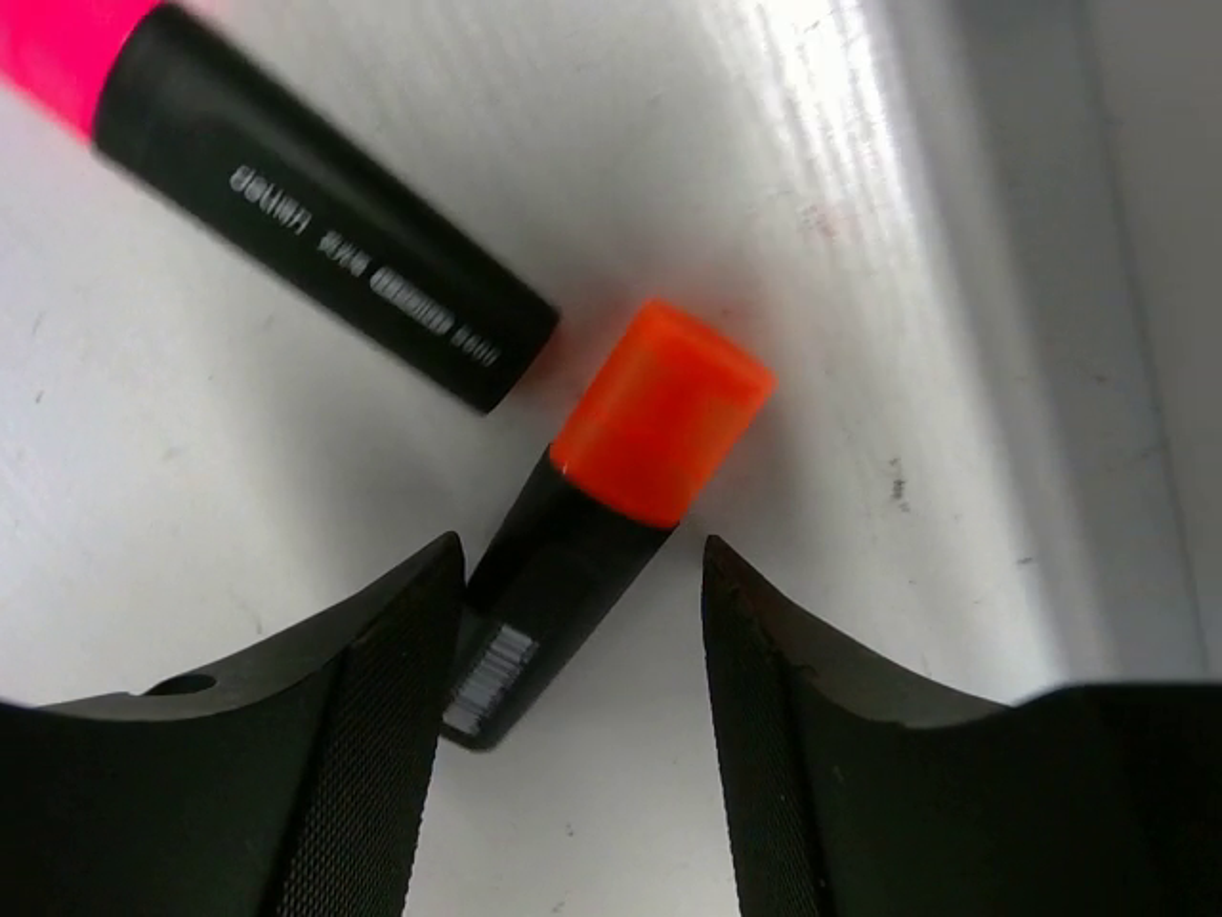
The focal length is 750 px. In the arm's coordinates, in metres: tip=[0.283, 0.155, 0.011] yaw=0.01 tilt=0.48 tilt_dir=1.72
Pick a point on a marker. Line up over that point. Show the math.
Marker: at (167, 100)
Where the gripper would land: (580, 553)
Gap right in the image ≈ -0.058 m
Gap up in the image ≈ 0.081 m
Image right, in the arm's axes = (cos(yaw), sin(yaw)) = (cos(0.01), sin(0.01)) = (1.000, 0.010)
Image up, in the arm's axes = (-sin(yaw), cos(yaw)) = (-0.010, 1.000)
Move = gap right · image right + gap up · image up = -0.058 · (1.000, 0.010) + 0.081 · (-0.010, 1.000) = (-0.059, 0.080) m
Goal = tip + move = (0.283, 0.155) + (-0.059, 0.080) = (0.224, 0.235) m
Distance to move = √((-0.059)² + 0.080²) = 0.099 m
Lined up to begin with (within 0.02 m)? 0.099 ≥ 0.02, so no
